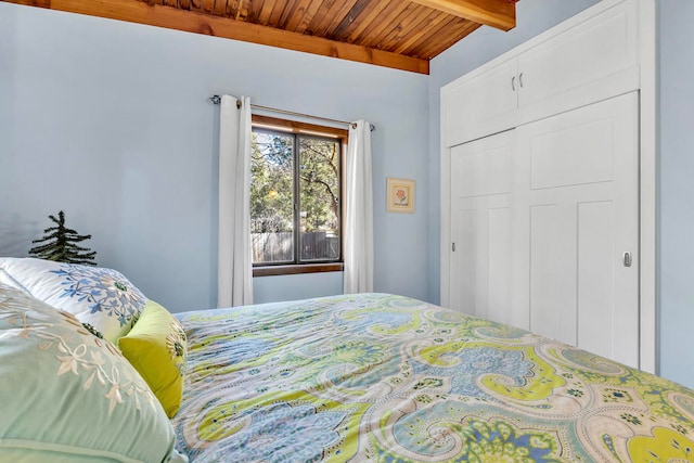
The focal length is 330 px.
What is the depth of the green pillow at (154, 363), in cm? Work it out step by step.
Edge pixels: (119, 337), (175, 415)
Physical size: about 23.4 cm
Size in pixels = sqrt((175 - 119)^2 + (415 - 337)^2) = 96 px
Distance from the camera = focal length * physical size / size in pixels = 330 * 23.4 / 96 = 80.4 cm
